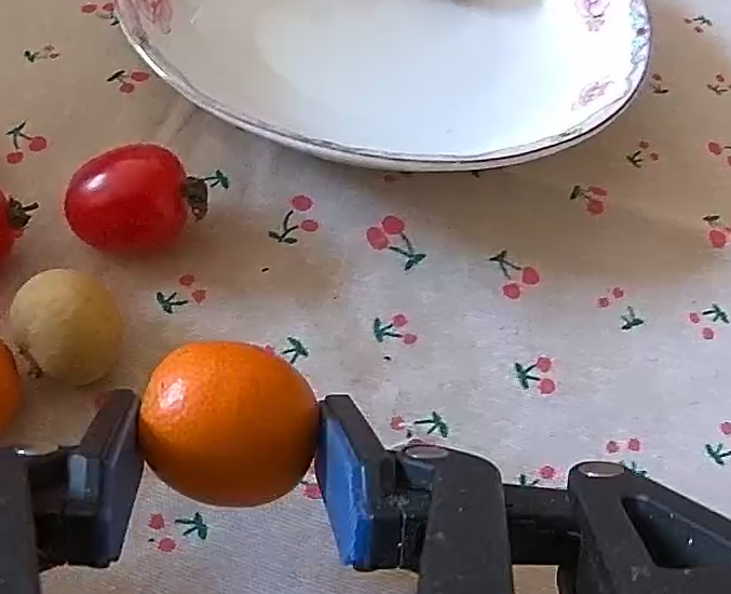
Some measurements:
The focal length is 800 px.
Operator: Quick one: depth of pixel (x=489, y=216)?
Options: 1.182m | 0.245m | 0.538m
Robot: 0.245m
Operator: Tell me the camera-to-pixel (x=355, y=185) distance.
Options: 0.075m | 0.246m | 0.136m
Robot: 0.246m
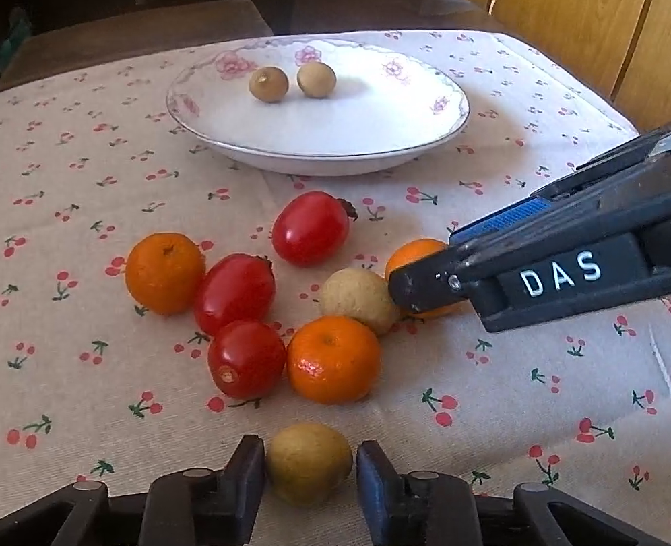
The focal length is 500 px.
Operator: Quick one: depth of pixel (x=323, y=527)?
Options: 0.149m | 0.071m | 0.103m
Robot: 0.149m
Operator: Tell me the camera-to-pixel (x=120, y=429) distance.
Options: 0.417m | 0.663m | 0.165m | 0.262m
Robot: 0.165m
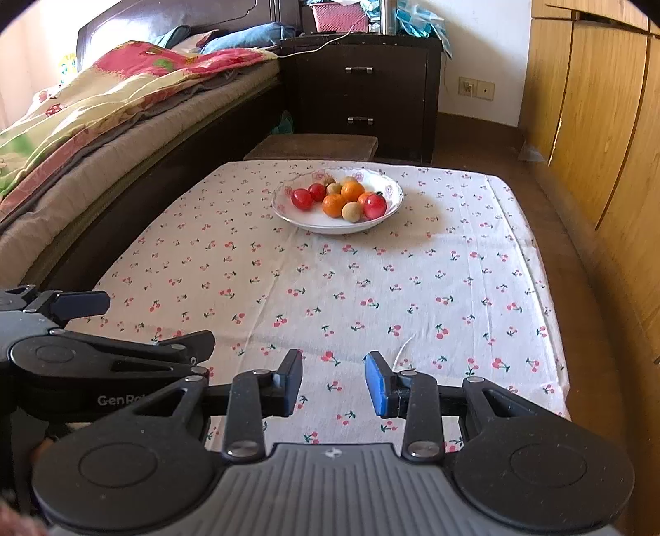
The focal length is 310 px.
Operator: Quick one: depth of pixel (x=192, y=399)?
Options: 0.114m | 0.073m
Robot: 0.073m
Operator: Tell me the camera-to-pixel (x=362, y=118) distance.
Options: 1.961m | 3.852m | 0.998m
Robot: 0.998m
